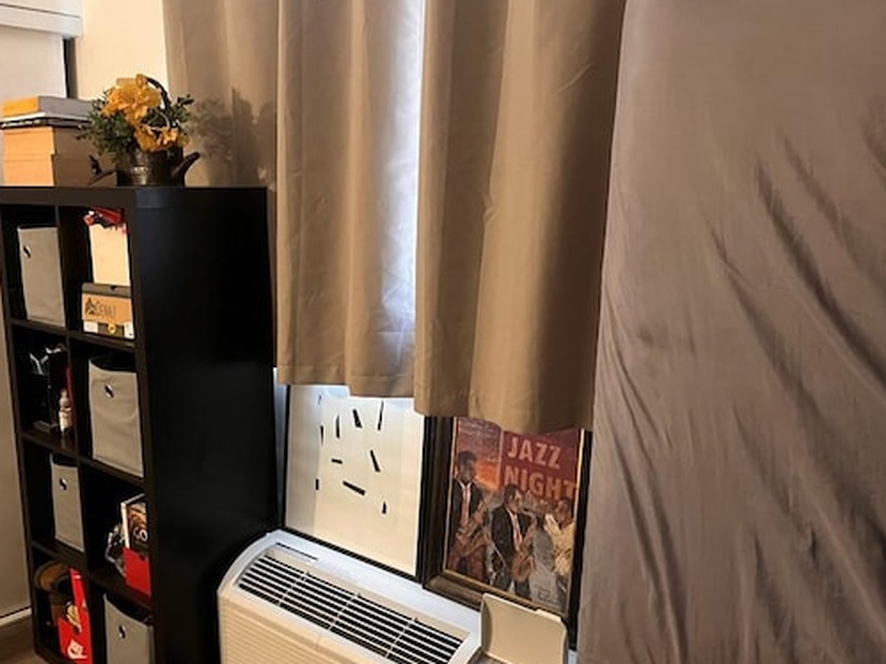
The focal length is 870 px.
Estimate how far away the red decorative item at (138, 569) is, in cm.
188.9
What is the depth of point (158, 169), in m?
1.717
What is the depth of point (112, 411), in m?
1.808
